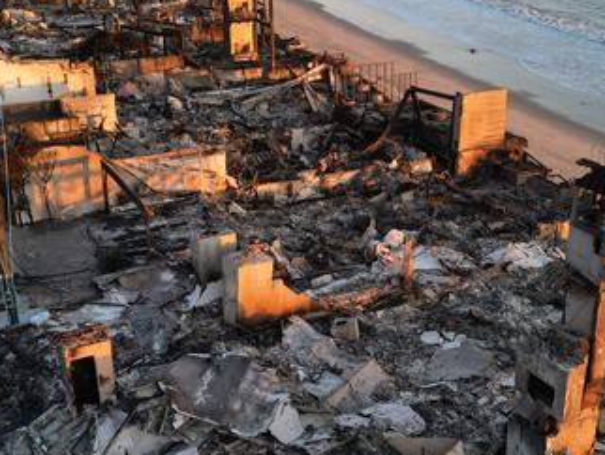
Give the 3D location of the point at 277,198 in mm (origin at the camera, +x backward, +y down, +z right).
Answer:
(-24875, -837, -734)

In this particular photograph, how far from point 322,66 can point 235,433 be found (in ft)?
80.4

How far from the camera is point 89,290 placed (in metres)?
19.8

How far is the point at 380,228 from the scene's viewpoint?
76.5 ft

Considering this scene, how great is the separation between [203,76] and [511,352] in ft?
77.2

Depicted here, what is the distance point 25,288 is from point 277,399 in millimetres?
8174

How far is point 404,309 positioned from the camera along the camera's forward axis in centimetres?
1861

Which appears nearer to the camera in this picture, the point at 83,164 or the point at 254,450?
the point at 254,450

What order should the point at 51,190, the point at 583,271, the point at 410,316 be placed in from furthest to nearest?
the point at 51,190, the point at 410,316, the point at 583,271

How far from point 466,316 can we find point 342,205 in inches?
282

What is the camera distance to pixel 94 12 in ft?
187

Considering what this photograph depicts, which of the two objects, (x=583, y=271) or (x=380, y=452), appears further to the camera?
(x=380, y=452)

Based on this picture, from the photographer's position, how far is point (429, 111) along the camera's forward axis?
29.2 m

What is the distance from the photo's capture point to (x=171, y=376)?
49.0 ft

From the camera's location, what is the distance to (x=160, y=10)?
5568 centimetres

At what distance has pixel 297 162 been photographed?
27903 millimetres

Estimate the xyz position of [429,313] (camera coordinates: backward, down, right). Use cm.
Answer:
(-1858, 189, 279)

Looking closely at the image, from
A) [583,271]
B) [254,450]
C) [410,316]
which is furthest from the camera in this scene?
[410,316]

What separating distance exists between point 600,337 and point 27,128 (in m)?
19.4

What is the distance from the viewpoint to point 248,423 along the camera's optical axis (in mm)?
14017

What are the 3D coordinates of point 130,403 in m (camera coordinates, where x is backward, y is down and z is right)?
(-14.46, 3.00, -2.93)

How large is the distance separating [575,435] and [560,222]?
11417 mm

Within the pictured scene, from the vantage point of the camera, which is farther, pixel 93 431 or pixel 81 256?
pixel 81 256
